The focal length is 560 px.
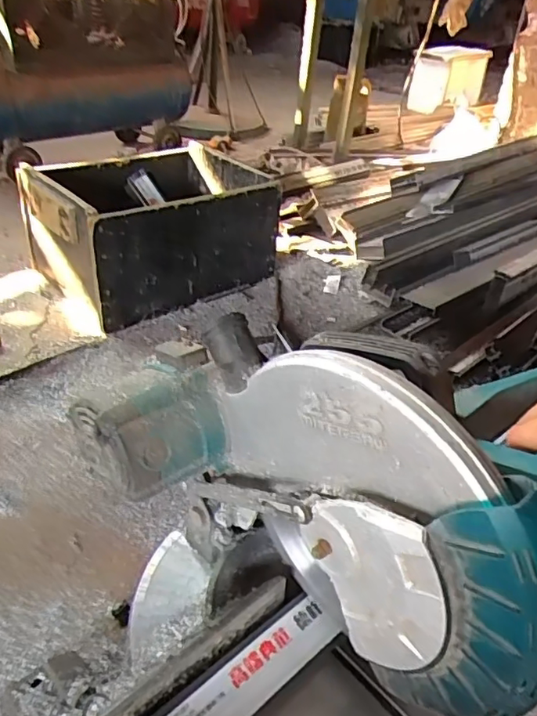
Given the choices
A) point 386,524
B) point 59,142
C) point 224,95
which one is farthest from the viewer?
point 224,95

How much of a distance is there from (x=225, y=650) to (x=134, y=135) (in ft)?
6.723

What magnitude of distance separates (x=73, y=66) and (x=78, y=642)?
1.681 m

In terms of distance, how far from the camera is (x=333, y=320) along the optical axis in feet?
3.792

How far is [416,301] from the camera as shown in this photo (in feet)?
3.509

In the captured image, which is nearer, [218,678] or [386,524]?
[386,524]

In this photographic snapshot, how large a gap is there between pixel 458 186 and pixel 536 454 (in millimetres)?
1457

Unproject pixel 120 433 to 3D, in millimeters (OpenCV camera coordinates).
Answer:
(-116, 59, 435)

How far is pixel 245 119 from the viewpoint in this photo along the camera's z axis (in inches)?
99.00

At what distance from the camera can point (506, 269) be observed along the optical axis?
112.8 centimetres

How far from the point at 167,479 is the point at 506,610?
0.893 feet

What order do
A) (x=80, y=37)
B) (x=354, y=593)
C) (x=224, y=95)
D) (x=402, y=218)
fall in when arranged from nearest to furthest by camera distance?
(x=354, y=593)
(x=402, y=218)
(x=80, y=37)
(x=224, y=95)

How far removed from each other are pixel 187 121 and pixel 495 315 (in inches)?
68.55

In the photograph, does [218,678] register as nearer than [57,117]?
Yes

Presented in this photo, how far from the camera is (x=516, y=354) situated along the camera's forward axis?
38.27 inches

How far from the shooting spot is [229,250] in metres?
1.179

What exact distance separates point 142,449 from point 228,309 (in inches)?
29.76

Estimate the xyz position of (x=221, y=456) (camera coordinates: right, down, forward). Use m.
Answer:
(-0.042, 0.087, 0.496)

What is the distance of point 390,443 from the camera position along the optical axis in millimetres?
342

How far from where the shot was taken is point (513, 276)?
1130 millimetres

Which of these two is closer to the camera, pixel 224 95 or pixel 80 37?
pixel 80 37

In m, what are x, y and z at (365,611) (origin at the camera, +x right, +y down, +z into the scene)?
(0.066, 0.174, 0.384)

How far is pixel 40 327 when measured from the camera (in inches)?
42.48
